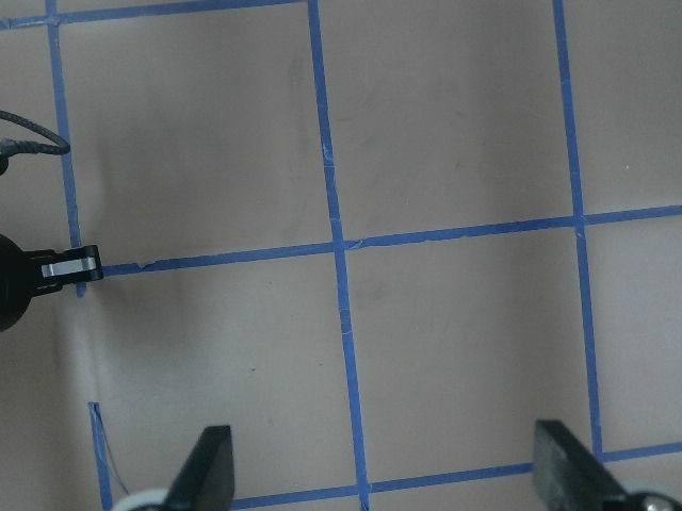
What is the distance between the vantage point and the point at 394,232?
0.481 meters

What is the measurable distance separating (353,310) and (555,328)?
0.202 m

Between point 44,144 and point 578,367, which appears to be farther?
point 578,367

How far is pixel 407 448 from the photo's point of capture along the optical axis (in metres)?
0.489

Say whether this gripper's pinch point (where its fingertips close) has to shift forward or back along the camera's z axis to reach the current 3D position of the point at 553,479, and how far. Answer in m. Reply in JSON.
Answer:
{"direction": "back", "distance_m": 0.029}

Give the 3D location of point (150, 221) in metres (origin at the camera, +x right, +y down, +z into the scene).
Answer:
(-0.182, -0.032, 0.469)

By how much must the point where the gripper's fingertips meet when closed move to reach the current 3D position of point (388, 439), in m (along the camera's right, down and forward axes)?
(0.033, 0.123, 0.327)

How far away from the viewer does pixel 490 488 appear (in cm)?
49.4

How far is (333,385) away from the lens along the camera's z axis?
483 millimetres

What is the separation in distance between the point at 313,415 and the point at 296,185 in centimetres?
22.4

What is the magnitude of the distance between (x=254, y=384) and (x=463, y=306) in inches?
8.55

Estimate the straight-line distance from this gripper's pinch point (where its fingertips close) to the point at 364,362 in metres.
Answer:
0.327

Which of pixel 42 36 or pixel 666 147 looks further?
pixel 666 147

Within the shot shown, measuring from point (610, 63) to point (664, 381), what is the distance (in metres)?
0.323

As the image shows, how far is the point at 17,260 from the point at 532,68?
466 mm

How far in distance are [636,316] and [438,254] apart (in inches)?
8.29

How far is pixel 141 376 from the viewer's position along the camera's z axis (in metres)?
0.474

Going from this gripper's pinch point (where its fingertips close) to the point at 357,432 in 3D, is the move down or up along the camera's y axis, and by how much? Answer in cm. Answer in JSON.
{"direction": "down", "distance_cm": 11.6}

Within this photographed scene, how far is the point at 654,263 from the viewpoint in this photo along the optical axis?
1.621 ft

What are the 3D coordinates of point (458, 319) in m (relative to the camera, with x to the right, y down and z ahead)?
(0.113, 0.063, 0.487)

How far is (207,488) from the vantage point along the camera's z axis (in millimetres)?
119

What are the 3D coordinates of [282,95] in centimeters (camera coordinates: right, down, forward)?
(-5.7, -15.2, 47.1)

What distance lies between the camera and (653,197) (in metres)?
0.491

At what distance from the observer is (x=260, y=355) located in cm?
47.9
